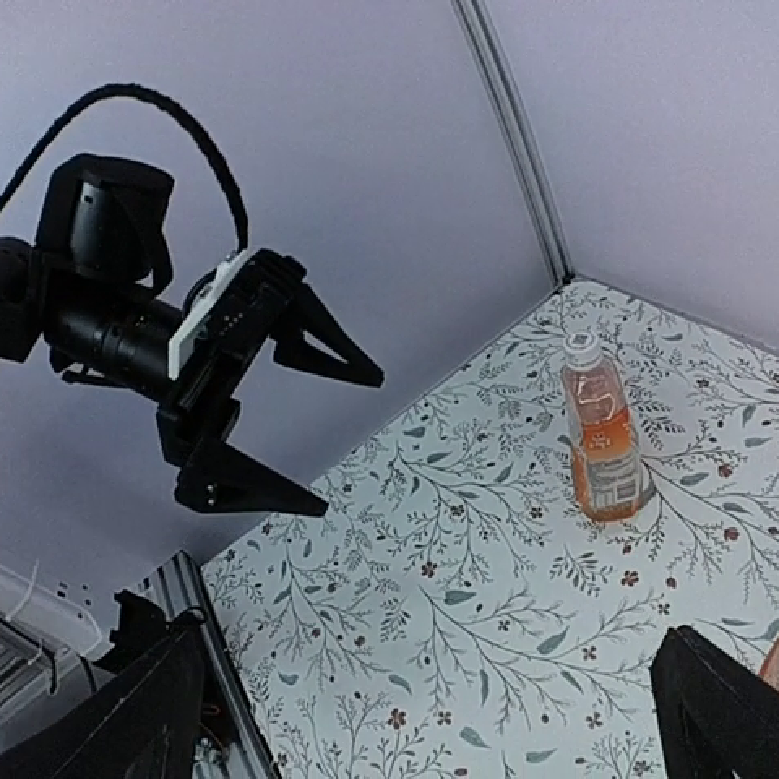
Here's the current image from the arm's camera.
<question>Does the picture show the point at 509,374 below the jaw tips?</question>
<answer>No.</answer>
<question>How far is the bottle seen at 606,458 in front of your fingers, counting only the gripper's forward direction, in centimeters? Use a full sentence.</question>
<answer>Depth-wise, along the approach, the bottle seen at 606,458 lies in front of the fingers by 30.3 cm.</answer>
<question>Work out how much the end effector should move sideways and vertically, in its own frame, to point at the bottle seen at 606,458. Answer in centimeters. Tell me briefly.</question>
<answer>It's 15.2 cm to the right and 14.9 cm down.</answer>
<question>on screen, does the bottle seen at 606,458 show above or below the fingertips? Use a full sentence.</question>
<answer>The bottle seen at 606,458 appears above the fingertips in the picture.</answer>
